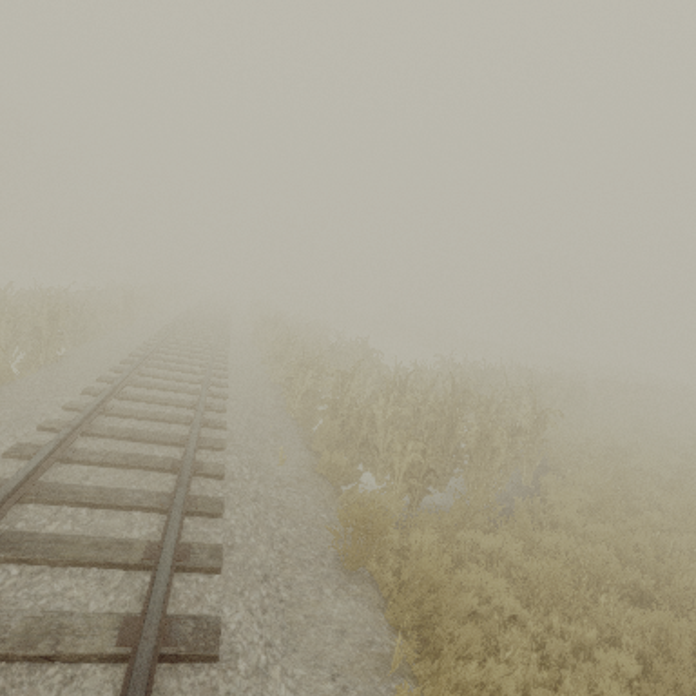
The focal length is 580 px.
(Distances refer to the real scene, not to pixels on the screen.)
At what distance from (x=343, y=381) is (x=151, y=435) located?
452cm

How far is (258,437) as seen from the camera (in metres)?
10.9

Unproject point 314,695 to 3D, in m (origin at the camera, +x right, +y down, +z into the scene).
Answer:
(-0.18, 2.39, 4.54)

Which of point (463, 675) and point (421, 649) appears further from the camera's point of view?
point (421, 649)

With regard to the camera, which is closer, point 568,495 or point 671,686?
point 671,686

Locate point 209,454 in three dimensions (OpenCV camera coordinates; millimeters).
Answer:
(-1919, 1456, 9007)

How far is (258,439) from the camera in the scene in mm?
10816

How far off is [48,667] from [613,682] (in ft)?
14.2

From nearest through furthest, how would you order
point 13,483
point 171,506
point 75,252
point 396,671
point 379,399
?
1. point 396,671
2. point 13,483
3. point 171,506
4. point 379,399
5. point 75,252

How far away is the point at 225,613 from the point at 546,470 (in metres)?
11.4

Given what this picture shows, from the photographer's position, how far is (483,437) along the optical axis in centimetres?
1170

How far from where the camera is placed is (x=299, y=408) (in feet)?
44.7

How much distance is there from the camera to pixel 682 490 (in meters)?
12.8

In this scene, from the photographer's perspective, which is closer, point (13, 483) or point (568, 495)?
point (13, 483)

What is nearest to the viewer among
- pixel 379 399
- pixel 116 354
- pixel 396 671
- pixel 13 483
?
pixel 396 671

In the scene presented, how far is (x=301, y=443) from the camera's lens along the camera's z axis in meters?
11.4

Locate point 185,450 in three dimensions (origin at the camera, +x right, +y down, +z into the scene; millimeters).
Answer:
(-2177, 1352, 8722)

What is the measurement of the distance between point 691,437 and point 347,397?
620 inches

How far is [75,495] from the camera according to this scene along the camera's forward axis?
263 inches

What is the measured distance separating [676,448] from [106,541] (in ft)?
65.5
